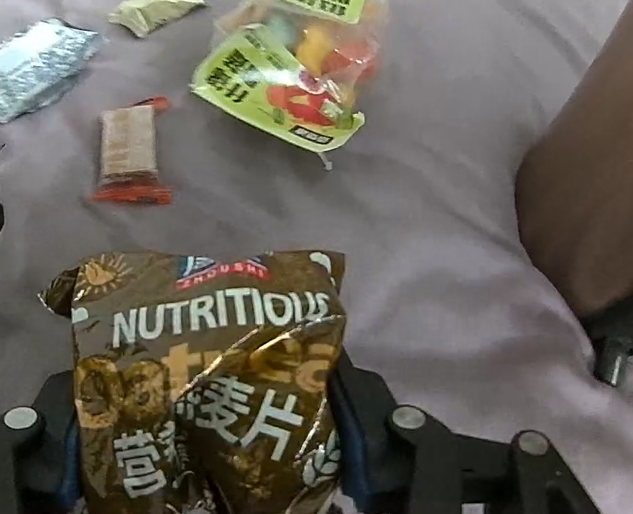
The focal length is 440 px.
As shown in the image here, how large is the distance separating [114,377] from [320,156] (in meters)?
0.156

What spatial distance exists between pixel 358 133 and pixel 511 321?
0.386 feet

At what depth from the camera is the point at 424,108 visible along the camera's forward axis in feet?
0.759

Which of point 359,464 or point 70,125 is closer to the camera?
point 359,464

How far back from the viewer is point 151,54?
0.763ft

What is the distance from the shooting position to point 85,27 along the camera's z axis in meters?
0.245

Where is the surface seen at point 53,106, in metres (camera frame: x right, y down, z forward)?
(-0.147, -0.085, 0.207)

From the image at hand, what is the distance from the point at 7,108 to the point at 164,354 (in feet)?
0.676

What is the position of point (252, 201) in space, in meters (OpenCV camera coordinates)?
(-0.028, -0.025, 0.193)

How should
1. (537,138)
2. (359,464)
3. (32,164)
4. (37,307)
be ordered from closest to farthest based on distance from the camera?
1. (359,464)
2. (37,307)
3. (32,164)
4. (537,138)

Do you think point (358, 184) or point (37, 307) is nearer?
point (37, 307)

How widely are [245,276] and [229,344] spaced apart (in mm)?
17

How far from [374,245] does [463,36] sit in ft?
0.605

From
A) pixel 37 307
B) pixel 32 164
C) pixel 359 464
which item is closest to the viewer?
pixel 359 464

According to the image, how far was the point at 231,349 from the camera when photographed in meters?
0.080

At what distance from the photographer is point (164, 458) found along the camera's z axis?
0.239ft

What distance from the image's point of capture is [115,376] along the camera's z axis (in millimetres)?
74

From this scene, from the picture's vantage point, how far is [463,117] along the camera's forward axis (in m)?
0.232

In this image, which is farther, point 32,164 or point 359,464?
point 32,164

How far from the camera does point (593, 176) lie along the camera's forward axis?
0.171 m

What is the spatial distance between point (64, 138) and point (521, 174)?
24.5 cm

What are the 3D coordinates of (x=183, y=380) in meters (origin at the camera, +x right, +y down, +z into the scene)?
(-0.023, 0.023, 0.076)

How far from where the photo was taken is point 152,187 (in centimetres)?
18.7
